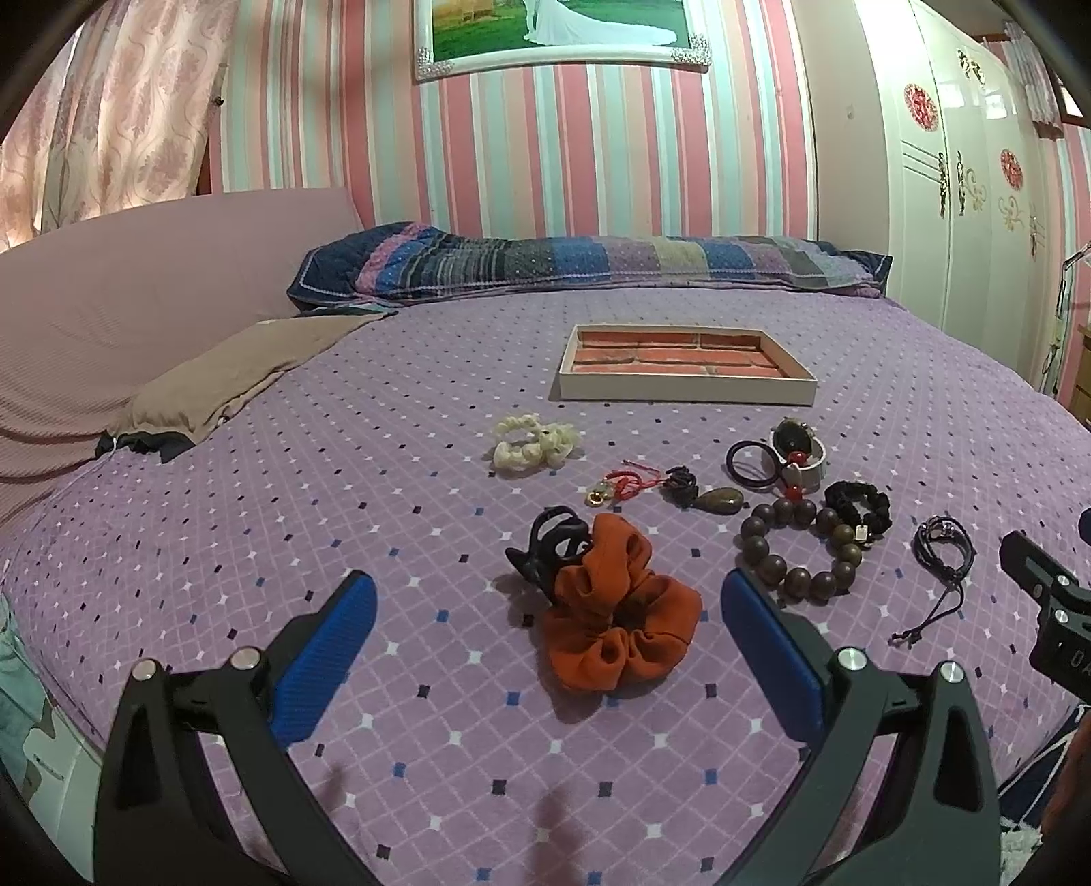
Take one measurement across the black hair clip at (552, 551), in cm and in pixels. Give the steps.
True size ≈ 4.7 cm
Edges: (526, 580), (582, 520)
Size in pixels = √((582 − 526)² + (580 − 520)²) = 82 px
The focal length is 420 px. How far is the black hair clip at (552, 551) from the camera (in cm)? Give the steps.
Depth = focal length × true size ÷ size in pixels = 420 × 4.7 ÷ 82 = 24.1 cm
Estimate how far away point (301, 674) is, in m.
0.065
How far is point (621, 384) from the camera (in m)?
0.484
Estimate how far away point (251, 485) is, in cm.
36.5
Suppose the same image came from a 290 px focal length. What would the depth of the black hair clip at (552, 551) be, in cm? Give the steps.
Depth = focal length × true size ÷ size in pixels = 290 × 4.7 ÷ 82 = 16.6 cm
